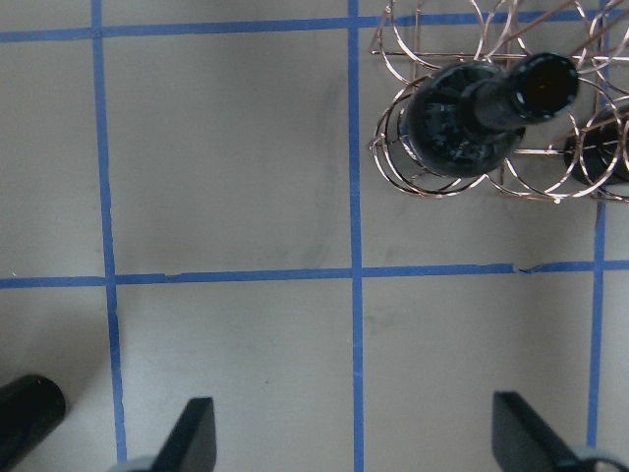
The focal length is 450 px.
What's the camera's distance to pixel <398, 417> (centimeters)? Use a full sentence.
The scene depth at pixel <398, 417> is 46.4 centimetres.

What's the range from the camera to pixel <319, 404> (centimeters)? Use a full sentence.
The photo places pixel <319, 404> at a depth of 46.3 centimetres.

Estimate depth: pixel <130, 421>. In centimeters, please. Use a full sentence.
Along the camera's viewing axis, pixel <130, 421> is 46.7 centimetres out.

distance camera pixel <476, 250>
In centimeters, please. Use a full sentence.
In this image, the depth of pixel <476, 250> is roughly 44.6 centimetres.

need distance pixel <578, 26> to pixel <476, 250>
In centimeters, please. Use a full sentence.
Pixel <578, 26> and pixel <476, 250> are 22.9 centimetres apart.

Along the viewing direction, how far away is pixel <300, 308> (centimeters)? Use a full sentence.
The distance from the camera to pixel <300, 308> is 45.4 centimetres.

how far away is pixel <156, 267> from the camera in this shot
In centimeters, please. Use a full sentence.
Pixel <156, 267> lies at roughly 45.1 centimetres from the camera.

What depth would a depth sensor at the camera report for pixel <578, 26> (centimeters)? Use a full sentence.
The range from the camera to pixel <578, 26> is 42.2 centimetres.

